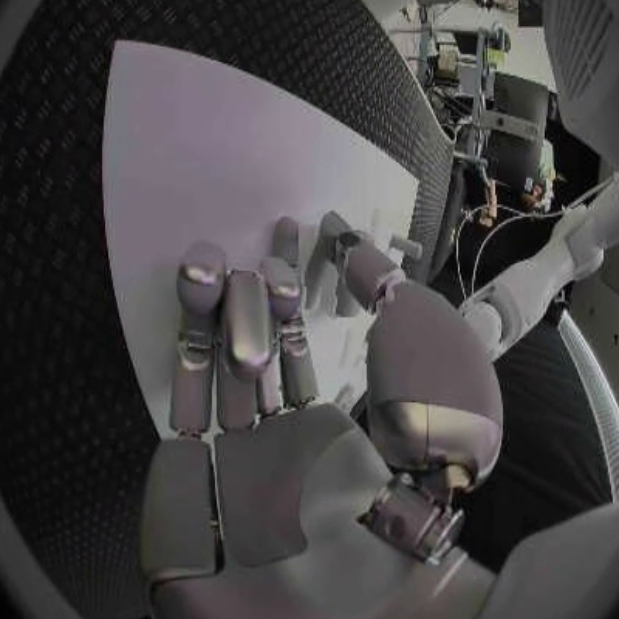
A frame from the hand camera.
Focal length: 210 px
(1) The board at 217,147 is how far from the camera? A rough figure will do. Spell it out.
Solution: eight centimetres
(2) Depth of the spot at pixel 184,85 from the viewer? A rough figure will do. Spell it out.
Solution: six centimetres
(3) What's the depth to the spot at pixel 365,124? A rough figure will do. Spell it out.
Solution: sixteen centimetres
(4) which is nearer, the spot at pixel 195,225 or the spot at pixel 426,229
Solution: the spot at pixel 195,225
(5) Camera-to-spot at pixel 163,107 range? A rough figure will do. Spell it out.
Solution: six centimetres
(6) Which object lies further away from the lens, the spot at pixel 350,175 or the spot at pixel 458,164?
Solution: the spot at pixel 458,164
